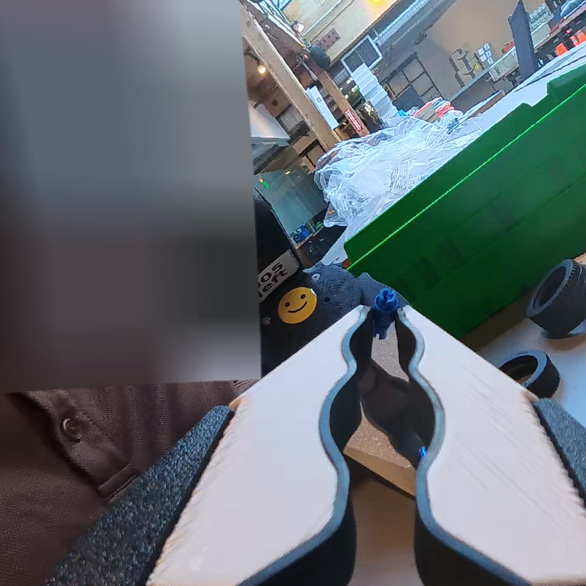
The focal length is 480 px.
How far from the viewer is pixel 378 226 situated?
1.821 feet

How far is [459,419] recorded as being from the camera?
3.32 inches

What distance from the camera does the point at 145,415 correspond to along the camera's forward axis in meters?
0.335

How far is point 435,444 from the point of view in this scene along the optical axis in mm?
80

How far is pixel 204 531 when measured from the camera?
0.070m

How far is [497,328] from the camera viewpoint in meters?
0.340
